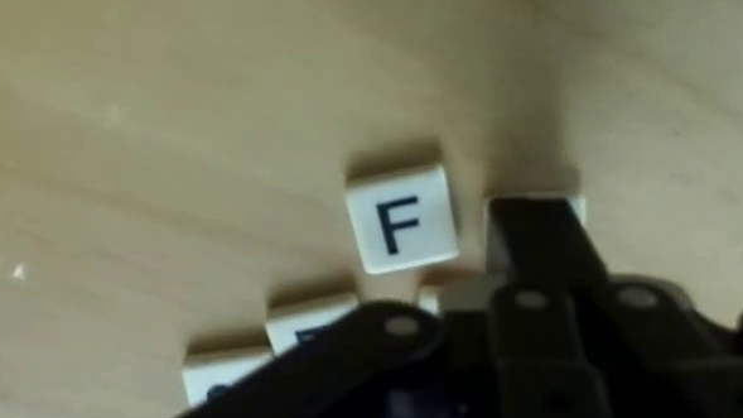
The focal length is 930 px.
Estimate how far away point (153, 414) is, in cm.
19.4
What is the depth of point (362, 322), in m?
0.121
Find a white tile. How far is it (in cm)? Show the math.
Pixel: (399, 205)
Opposite edges: (353, 231), (453, 210)
Apparent size = √((453 - 353)² + (231 - 210)²) = 102 px
True size ≈ 1.9 cm
Depth = focal length × true size / apparent size = 930 × 1.9 / 102 = 17.3 cm
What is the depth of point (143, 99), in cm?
16.6
